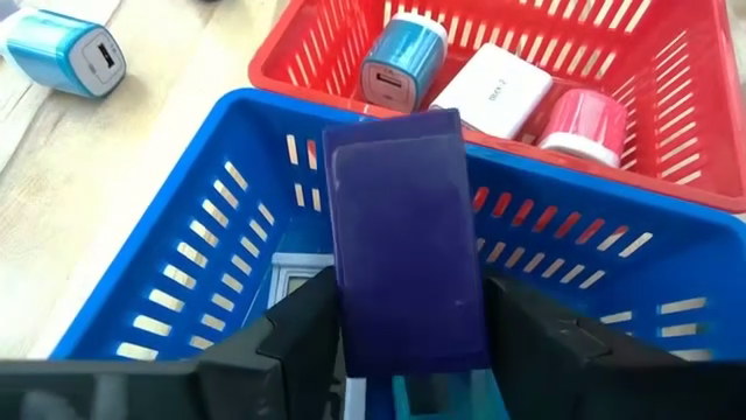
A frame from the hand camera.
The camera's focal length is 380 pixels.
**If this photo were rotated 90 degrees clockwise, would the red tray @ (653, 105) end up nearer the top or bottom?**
bottom

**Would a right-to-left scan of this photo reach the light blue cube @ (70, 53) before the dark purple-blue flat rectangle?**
no

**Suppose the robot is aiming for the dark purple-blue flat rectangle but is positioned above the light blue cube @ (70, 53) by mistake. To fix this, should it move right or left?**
right

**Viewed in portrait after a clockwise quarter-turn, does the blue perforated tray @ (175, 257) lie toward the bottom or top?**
top

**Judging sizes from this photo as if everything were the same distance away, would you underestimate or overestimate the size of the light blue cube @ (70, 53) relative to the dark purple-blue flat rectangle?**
underestimate

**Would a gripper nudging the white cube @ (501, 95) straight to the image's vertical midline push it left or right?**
left

